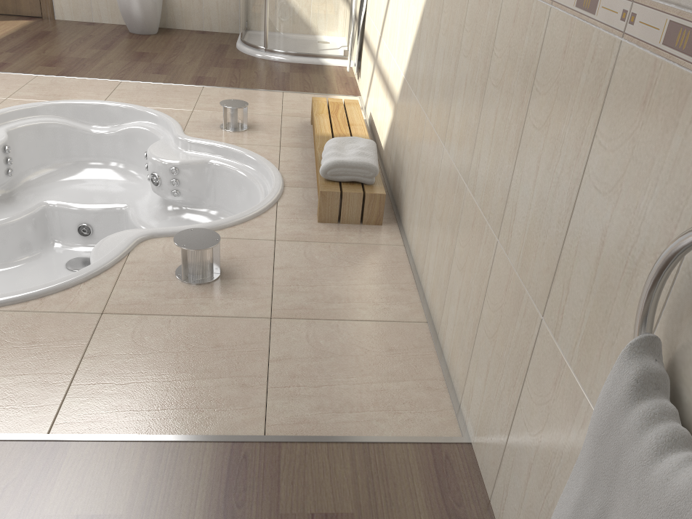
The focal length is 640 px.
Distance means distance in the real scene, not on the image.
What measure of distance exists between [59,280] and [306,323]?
2.58 ft

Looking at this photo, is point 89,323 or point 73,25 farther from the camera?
point 73,25

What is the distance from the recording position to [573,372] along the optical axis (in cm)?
106

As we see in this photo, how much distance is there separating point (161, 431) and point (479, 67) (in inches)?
47.1

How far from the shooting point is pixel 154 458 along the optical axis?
1.47 m

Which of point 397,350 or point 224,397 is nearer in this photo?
point 224,397

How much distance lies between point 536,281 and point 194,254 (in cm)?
121

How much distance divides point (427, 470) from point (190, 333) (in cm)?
80

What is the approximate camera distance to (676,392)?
0.79 meters

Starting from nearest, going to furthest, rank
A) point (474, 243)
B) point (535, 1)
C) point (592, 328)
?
point (592, 328)
point (535, 1)
point (474, 243)

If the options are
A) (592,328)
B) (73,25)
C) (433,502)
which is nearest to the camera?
(592,328)

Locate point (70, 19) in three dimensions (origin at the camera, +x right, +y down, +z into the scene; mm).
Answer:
(-2302, -2004, 5414)

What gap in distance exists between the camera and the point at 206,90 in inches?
158

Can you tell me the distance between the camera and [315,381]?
1.75 m

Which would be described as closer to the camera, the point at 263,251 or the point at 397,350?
the point at 397,350

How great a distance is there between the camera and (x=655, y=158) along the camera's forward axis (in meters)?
0.85

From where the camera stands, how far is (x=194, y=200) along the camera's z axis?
325 cm

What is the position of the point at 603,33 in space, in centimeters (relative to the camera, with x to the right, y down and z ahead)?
(40, -35, 100)

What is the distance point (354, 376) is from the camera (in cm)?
178

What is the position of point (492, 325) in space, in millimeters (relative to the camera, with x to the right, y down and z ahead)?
(335, 150, 1471)

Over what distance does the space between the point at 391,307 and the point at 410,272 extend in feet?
0.81

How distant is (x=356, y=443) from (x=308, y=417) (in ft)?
0.47

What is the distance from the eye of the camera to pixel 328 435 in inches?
62.2
